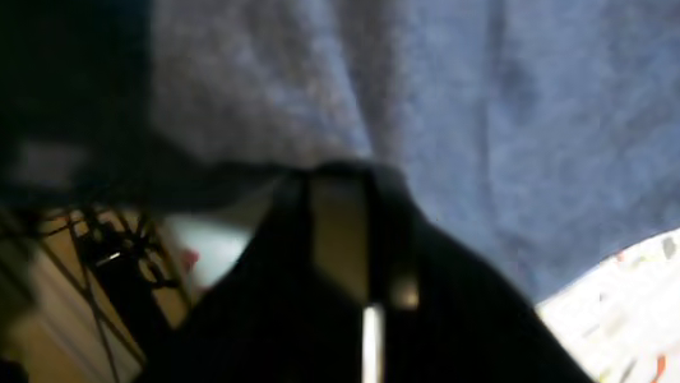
Between the cloth seen at (495, 3) and pixel (208, 315), the lens is nearest to pixel (208, 315).
Pixel (149, 124) sits 15.4 centimetres from the camera.
The segment joining the cloth seen at (495, 3) and pixel (208, 315) has a length of 15.0 centimetres.
From where the picture was taken, pixel (254, 40) is about 15.4 centimetres away.
